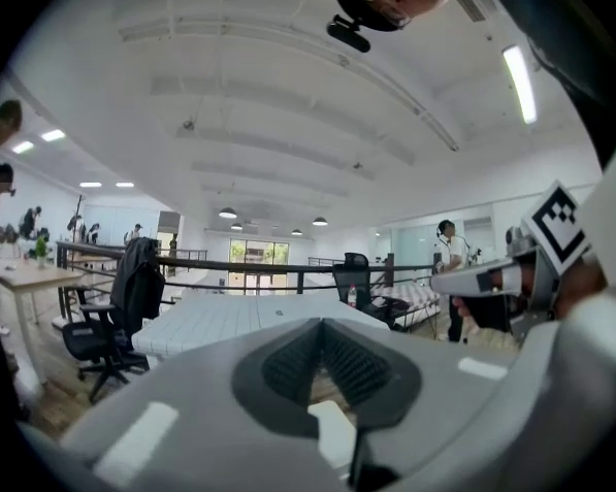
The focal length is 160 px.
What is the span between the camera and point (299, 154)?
328.5 cm

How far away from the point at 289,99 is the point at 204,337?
304.1 cm

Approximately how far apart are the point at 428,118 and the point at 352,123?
1.317m

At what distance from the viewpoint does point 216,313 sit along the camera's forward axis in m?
0.790

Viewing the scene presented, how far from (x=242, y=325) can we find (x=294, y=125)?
10.479 feet

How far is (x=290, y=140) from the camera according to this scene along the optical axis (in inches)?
114.05

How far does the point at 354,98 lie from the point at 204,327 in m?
3.106

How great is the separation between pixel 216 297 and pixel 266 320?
1.773 feet

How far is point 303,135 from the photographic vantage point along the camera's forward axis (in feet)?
8.972

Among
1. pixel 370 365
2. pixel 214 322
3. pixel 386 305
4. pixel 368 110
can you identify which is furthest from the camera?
pixel 368 110

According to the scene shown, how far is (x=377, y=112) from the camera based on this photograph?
1.945 m

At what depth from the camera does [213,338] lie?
0.530 meters

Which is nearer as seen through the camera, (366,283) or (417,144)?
(366,283)

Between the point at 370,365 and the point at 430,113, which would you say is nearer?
the point at 370,365

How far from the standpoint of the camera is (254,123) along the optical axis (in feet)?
7.779

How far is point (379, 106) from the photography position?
181.0cm

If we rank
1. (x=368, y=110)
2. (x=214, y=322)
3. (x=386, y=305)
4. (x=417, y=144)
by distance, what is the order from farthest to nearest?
1. (x=417, y=144)
2. (x=368, y=110)
3. (x=386, y=305)
4. (x=214, y=322)

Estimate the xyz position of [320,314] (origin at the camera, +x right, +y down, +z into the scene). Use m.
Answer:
(0.076, 0.433, 0.940)

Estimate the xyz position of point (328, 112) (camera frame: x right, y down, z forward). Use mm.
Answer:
(329, -2280, 2143)

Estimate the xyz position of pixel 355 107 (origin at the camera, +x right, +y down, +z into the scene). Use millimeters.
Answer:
(748, -2253, 1941)

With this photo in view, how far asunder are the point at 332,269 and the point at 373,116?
8.682 ft

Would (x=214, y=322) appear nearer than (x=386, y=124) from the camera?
Yes

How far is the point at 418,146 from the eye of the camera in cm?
247.1
